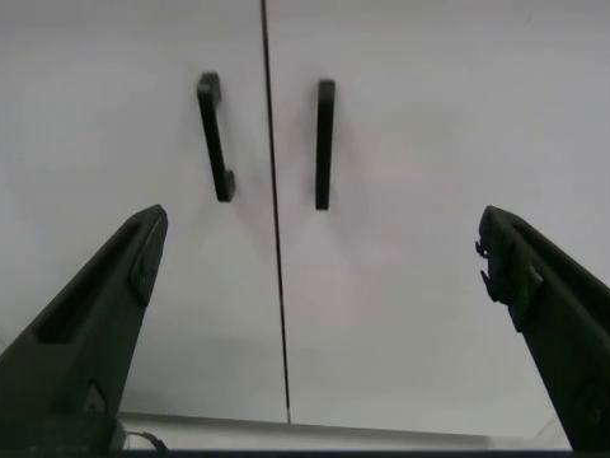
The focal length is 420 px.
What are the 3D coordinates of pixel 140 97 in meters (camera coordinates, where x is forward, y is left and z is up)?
(0.260, 0.105, 0.083)

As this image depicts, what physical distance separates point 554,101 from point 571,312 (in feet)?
0.69

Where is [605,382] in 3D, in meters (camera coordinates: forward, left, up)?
(0.073, -0.053, -0.027)

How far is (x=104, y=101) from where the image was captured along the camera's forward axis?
10.37 inches

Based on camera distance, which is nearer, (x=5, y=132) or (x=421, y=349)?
(x=5, y=132)

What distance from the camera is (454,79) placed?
243 mm

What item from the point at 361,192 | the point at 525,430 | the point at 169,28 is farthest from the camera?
the point at 525,430

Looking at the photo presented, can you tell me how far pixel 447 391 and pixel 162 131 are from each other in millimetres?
464

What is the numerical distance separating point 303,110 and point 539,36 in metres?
0.14

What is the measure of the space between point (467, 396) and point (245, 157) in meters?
0.44

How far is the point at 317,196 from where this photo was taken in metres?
0.30

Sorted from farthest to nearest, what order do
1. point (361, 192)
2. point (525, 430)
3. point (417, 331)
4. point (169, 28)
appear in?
point (525, 430) > point (417, 331) > point (361, 192) > point (169, 28)

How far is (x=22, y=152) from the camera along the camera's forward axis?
0.976 ft

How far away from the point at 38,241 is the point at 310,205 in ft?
0.83

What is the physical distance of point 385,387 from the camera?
21.12 inches

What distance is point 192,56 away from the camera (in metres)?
0.24

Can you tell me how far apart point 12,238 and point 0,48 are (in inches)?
7.69

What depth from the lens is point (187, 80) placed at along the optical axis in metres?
0.25

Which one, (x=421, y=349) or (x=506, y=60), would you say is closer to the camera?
(x=506, y=60)

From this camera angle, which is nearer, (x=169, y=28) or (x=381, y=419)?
(x=169, y=28)

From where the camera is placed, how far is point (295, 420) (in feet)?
2.13

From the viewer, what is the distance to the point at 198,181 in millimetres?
309

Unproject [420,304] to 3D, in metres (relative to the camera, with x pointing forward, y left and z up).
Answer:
(0.399, -0.109, -0.073)
